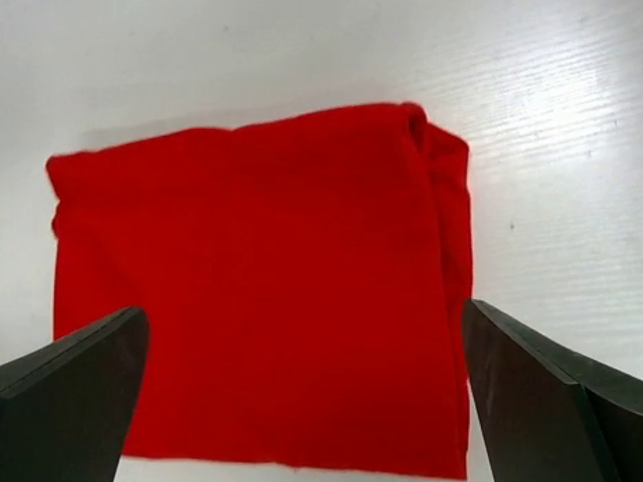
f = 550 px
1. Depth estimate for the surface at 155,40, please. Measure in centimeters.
38.0 centimeters
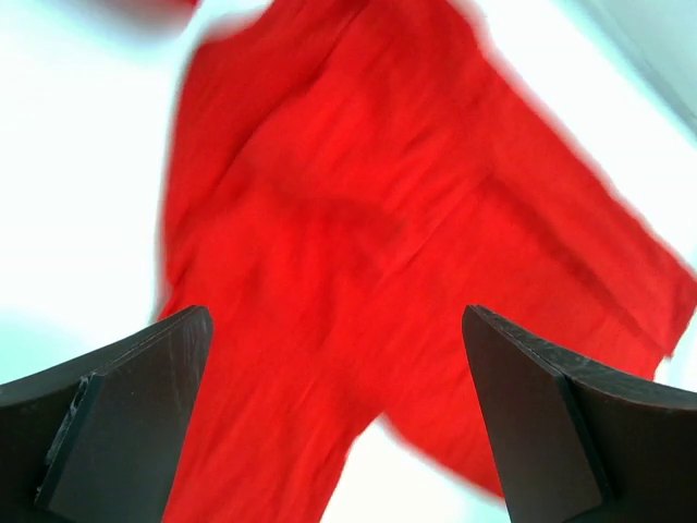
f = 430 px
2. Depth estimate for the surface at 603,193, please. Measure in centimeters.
46.6 centimeters
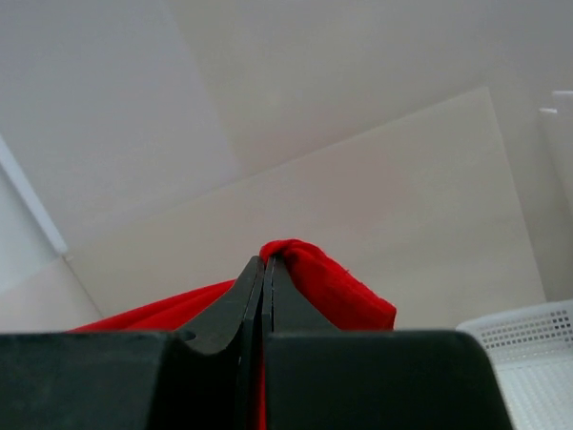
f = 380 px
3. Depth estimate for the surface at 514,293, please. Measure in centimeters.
82.3 centimeters
